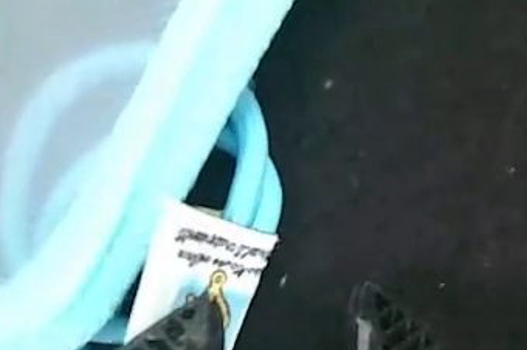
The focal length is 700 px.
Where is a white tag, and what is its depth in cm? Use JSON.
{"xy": [200, 253], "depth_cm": 12.3}
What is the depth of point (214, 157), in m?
0.14
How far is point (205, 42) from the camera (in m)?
0.12
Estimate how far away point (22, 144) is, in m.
0.13
